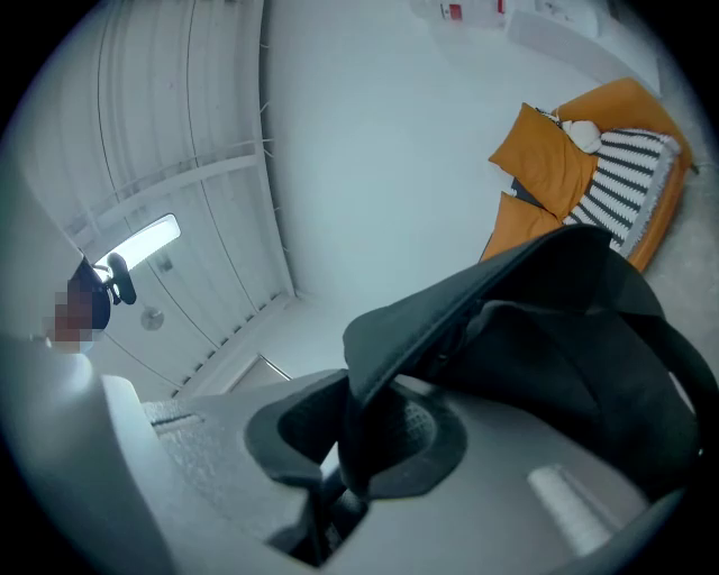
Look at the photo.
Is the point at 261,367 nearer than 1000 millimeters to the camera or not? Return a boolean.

False

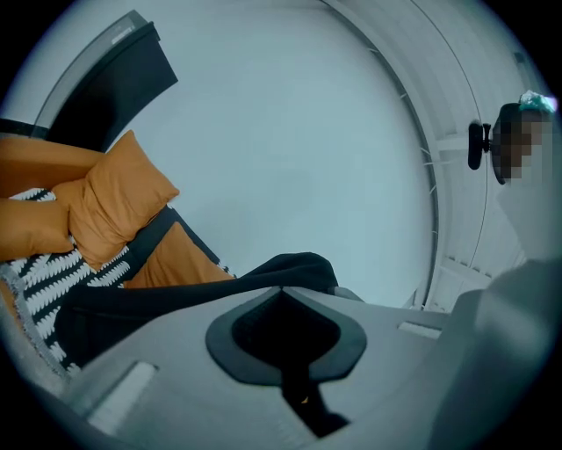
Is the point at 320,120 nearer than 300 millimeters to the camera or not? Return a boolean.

False

